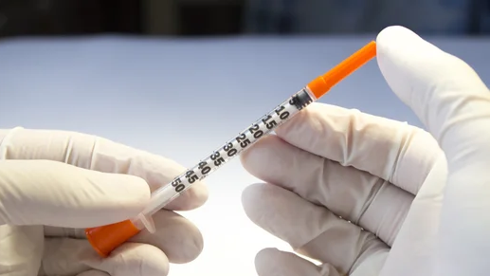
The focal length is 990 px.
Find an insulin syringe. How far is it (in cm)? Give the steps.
Position in the image: (225, 155)
Opposite edges: (94, 246), (372, 46)
Size in pixels = √((372 − 94)² + (246 − 46)²) = 342 px
Real size ≈ 11.8 cm
Depth = focal length × real size / size in pixels = 990 × 11.8 / 342 = 34.2 cm
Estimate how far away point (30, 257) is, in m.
0.344
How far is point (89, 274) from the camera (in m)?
0.346
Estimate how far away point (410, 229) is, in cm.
30.7
